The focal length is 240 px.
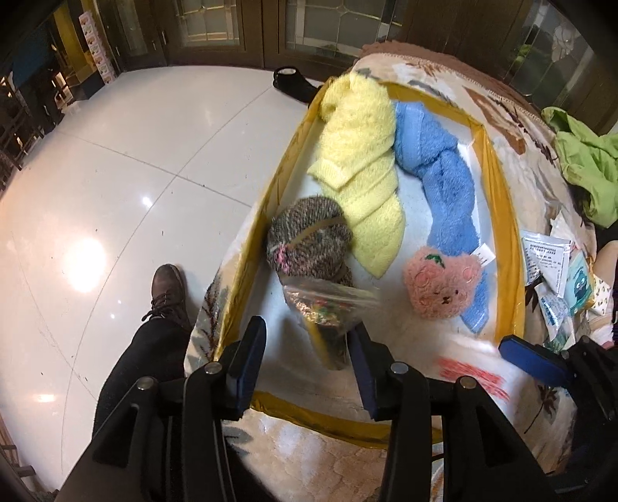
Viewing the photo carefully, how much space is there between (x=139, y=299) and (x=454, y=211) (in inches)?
28.35

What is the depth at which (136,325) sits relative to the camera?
1.710ft

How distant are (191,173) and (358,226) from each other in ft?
2.387

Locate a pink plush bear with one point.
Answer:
[440,285]

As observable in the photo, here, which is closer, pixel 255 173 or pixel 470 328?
pixel 470 328

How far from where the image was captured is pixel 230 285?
0.125m

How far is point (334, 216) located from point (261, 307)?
0.075 metres

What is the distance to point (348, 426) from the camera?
0.108 metres

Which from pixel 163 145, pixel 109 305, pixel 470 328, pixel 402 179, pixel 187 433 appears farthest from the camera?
pixel 163 145

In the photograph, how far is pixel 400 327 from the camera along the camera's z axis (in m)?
0.155

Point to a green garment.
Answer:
[587, 162]

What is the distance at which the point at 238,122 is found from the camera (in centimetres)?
78.5

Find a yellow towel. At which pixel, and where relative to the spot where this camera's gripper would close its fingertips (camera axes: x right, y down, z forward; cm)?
(359,162), offset (3.8, -10.5, 2.7)

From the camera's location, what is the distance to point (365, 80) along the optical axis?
0.514ft

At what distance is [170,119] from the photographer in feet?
2.630

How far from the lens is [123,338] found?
50.5cm

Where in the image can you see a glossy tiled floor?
(115,173)

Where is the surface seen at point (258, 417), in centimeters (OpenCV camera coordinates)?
(-3.3, 10.9, 13.8)

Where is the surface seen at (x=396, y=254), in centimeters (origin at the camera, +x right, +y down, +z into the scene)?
(6.8, -0.5, 17.0)

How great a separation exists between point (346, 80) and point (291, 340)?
0.716ft

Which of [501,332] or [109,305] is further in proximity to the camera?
[109,305]

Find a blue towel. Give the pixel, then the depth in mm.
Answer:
(443, 181), 157 mm
